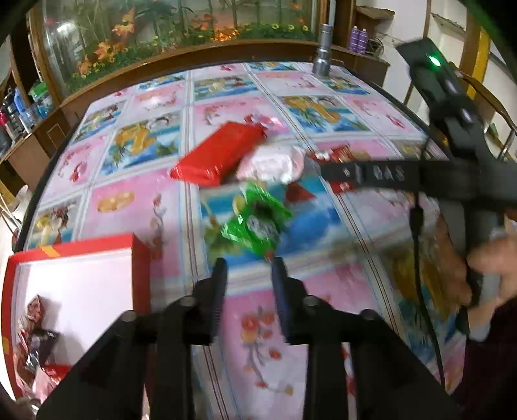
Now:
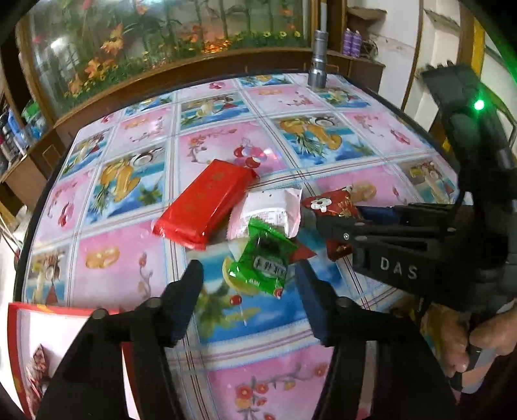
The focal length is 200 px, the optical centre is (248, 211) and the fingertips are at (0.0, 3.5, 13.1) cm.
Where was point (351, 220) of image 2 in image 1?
[350, 163]
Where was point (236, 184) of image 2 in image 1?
[247, 139]
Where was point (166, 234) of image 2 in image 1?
[182, 176]
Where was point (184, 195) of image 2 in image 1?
[200, 146]
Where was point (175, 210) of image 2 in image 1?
[192, 157]
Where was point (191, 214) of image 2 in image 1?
[207, 158]
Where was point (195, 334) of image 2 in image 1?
[204, 262]
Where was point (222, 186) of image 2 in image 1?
[235, 139]
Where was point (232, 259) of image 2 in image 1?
[241, 196]
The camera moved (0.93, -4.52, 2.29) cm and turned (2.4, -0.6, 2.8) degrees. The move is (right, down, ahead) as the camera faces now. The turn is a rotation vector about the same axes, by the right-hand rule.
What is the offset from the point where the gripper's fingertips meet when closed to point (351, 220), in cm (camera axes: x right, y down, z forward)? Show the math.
In image 1: (350, 163)
Lens distortion: too large to triangulate
Estimated depth ≈ 12.6 cm
Right of the camera ≈ 7.1 cm
Down from the camera ≈ 0.6 cm
Offset = (right, down, depth) - fingertips = (7.1, 0.6, 12.6) - (0.0, 3.5, 13.1) = (7.1, -2.9, -0.5) cm
Is that point where the fingertips would close? no
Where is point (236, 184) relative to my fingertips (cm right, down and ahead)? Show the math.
In image 1: (247, 139)
Lens distortion: too large to triangulate
Estimated depth ≈ 19.0 cm
Right of the camera = (x - centre x) · depth / focal length = (236 - 248) · 19.0 / 200 = -1.1 cm
Down from the camera = (y - centre y) · depth / focal length = (184 - 211) · 19.0 / 200 = -2.6 cm
Offset = (right, down, depth) - fingertips = (-1.1, -2.6, 19.0) - (0.0, 3.5, 13.1) = (-1.1, -6.1, 5.9) cm
Is that point where the fingertips would close? no
